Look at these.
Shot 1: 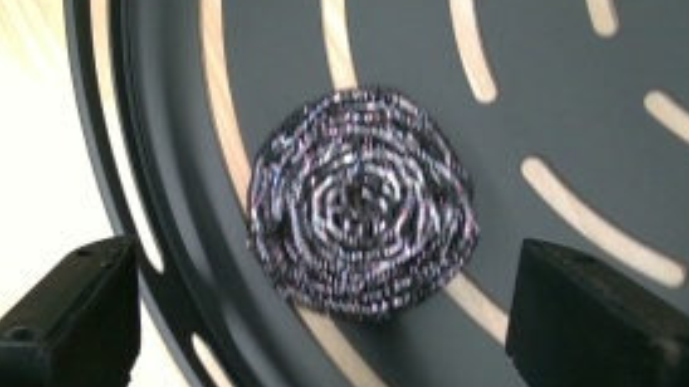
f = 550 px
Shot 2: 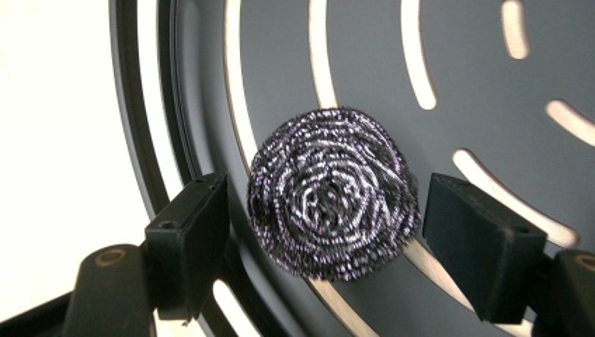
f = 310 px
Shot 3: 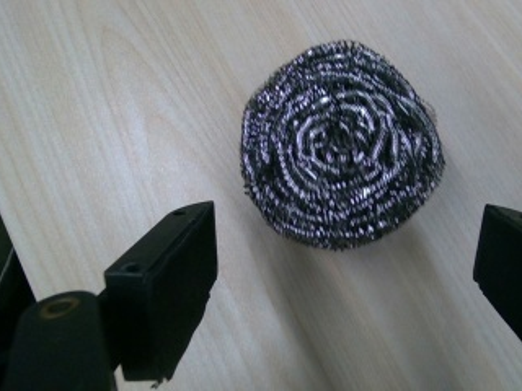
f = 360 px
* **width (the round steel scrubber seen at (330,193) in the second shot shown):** 5.3 cm
